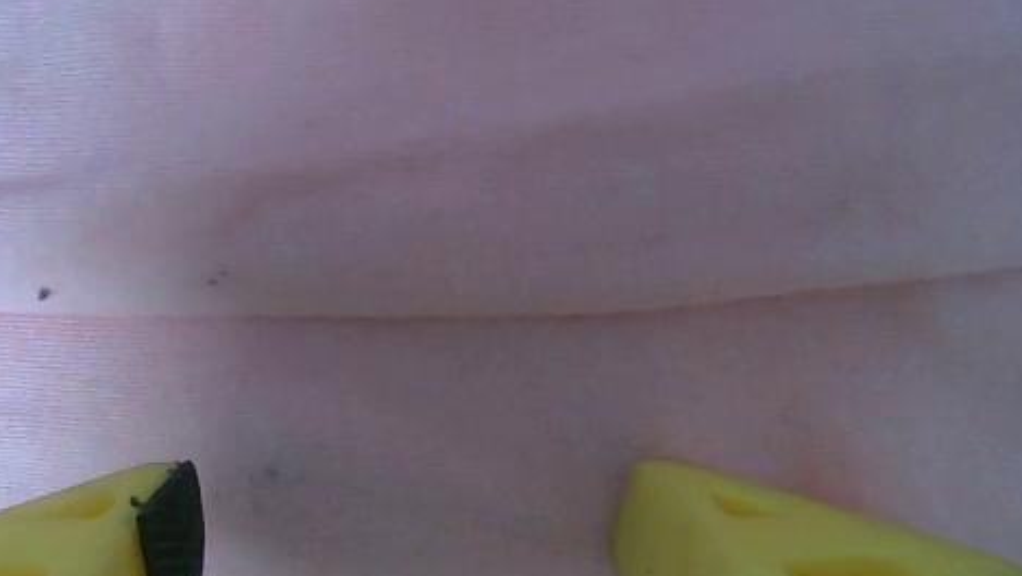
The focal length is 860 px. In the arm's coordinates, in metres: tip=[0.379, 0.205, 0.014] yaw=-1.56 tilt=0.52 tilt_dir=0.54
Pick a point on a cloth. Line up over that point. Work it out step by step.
Cloth: pixel (417, 90)
Spot straight below the gripper: (426, 491)
Offset right in the picture ≈ -0.001 m
Offset up in the picture ≈ 0.046 m
Picture right, in the arm's axes = (cos(yaw), sin(yaw)) = (cos(-1.56), sin(-1.56)) = (0.011, -1.000)
Picture up, in the arm's axes = (-sin(yaw), cos(yaw)) = (1.000, 0.011)
Move = offset right × picture right + offset up × picture up = -0.001 × (0.011, -1.000) + 0.046 × (1.000, 0.011) = (0.046, 0.002) m
Goal = tip + move = (0.379, 0.205) + (0.046, 0.002) = (0.425, 0.207) m
Length of the move = √(0.046² + 0.002²) = 0.046 m
Lined up before the move (within 0.02 m)? 0.046 ≥ 0.02, so no
